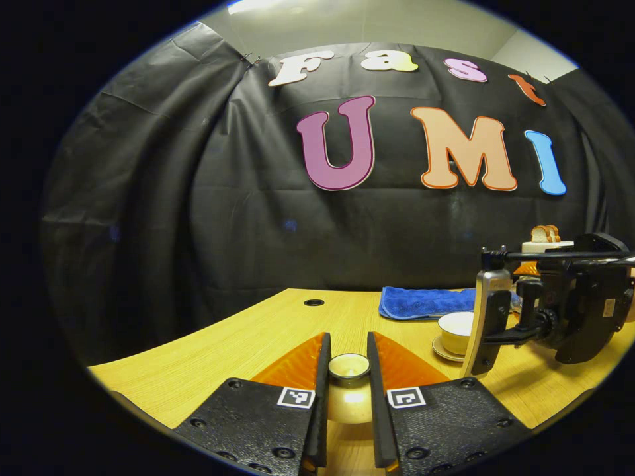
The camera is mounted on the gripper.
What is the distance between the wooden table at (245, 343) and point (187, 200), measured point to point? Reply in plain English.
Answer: The estimated distance from point (187, 200) to the wooden table at (245, 343) is 502 millimeters.
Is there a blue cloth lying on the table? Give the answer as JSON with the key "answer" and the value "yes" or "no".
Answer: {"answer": "yes"}
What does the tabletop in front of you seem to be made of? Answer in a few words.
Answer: Light-coloured wood
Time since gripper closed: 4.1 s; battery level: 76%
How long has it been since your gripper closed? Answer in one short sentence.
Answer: It has been 4.1 s since my gripper closed.
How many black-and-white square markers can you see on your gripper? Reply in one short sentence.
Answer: There are two square markers on my gripper.
